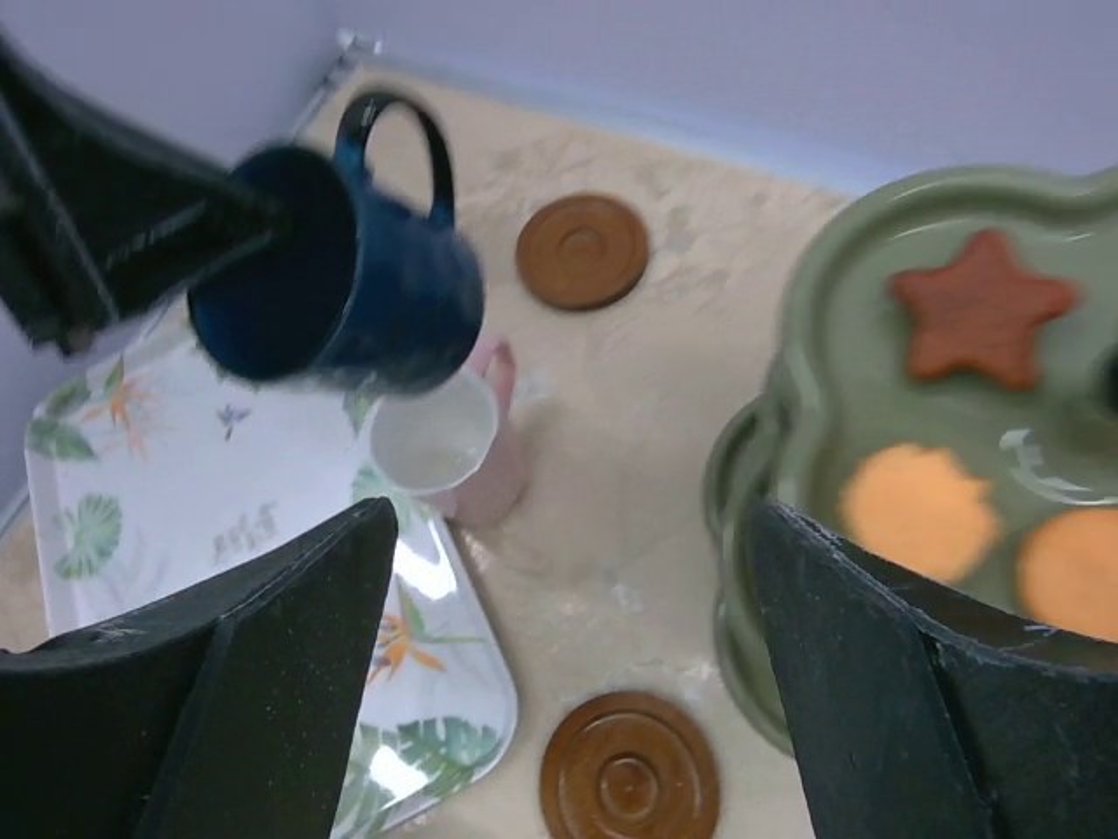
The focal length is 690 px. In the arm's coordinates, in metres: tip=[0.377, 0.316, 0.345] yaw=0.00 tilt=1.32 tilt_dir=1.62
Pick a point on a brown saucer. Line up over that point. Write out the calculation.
Brown saucer: pixel (631, 769)
Where the gripper would land: (666, 669)
Error right in the image ≈ -0.024 m
Error up in the image ≈ -0.059 m
Image right, in the arm's axes = (cos(yaw), sin(yaw)) = (cos(0.00), sin(0.00)) = (1.000, 0.000)
Image up, in the arm's axes = (-sin(yaw), cos(yaw)) = (0.000, 1.000)
Move = error right × image right + error up × image up = -0.024 × (1.000, 0.000) + (-0.059) × (0.000, 1.000) = (-0.024, -0.059) m
Target = tip + move = (0.377, 0.316) + (-0.024, -0.059) = (0.353, 0.257) m
Distance to move = √((-0.024)² + (-0.059)²) = 0.064 m
Already lined up (within 0.02 m)? 0.064 ≥ 0.02, so no
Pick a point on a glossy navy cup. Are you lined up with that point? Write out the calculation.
Glossy navy cup: pixel (371, 298)
Where the gripper would land: (666, 669)
Error right in the image ≈ -0.080 m
Error up in the image ≈ 0.097 m
Image right, in the arm's axes = (cos(yaw), sin(yaw)) = (cos(0.00), sin(0.00)) = (1.000, 0.000)
Image up, in the arm's axes = (-sin(yaw), cos(yaw)) = (0.000, 1.000)
Move = error right × image right + error up × image up = -0.080 × (1.000, 0.000) + 0.097 × (0.000, 1.000) = (-0.080, 0.097) m
Target = tip + move = (0.377, 0.316) + (-0.080, 0.097) = (0.297, 0.413) m
Distance to move = √((-0.080)² + 0.097²) = 0.126 m
Lined up (within 0.02 m)? 0.126 ≥ 0.02, so no
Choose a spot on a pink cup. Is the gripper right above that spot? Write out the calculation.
Pink cup: pixel (444, 444)
Where the gripper would land: (666, 669)
Error right in the image ≈ -0.133 m
Error up in the image ≈ 0.134 m
Image right, in the arm's axes = (cos(yaw), sin(yaw)) = (cos(0.00), sin(0.00)) = (1.000, 0.000)
Image up, in the arm's axes = (-sin(yaw), cos(yaw)) = (0.000, 1.000)
Move = error right × image right + error up × image up = -0.133 × (1.000, 0.000) + 0.134 × (0.000, 1.000) = (-0.133, 0.134) m
Target = tip + move = (0.377, 0.316) + (-0.133, 0.134) = (0.244, 0.450) m
Distance to move = √((-0.133)² + 0.134²) = 0.189 m
Lined up (within 0.02 m)? 0.189 ≥ 0.02, so no
